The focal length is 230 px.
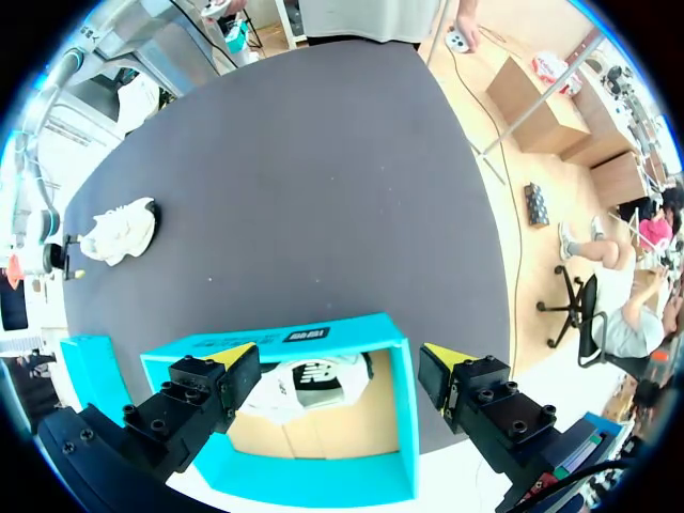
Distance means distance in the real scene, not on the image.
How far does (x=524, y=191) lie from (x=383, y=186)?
4.482 feet

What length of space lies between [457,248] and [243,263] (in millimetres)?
357

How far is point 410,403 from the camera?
7.62 inches

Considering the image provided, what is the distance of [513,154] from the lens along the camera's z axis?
106.8 centimetres

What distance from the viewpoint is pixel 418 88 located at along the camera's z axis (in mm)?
354

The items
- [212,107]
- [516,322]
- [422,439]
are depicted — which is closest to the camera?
[422,439]

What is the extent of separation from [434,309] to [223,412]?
33.3cm

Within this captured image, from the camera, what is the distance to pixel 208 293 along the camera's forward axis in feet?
1.170

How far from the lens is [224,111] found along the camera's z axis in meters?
0.377

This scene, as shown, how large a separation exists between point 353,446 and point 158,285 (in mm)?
509

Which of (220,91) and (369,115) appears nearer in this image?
(369,115)

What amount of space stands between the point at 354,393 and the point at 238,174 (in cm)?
39.5

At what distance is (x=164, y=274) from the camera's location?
1.200 feet

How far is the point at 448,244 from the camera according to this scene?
0.338 m

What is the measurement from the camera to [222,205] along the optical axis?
1.191ft

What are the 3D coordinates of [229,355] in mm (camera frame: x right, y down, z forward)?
(-48, 41, 84)

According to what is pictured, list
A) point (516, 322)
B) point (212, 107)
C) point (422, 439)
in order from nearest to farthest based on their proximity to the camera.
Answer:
point (422, 439)
point (212, 107)
point (516, 322)

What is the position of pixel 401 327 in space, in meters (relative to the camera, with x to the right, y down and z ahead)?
(0.096, 0.103, 0.336)

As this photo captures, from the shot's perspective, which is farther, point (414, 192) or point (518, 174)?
point (518, 174)

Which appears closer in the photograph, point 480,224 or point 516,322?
point 480,224

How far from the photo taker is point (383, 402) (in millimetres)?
326

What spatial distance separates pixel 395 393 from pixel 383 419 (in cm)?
7.0

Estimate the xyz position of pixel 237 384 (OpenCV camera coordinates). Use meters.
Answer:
(-0.043, 0.052, 0.078)
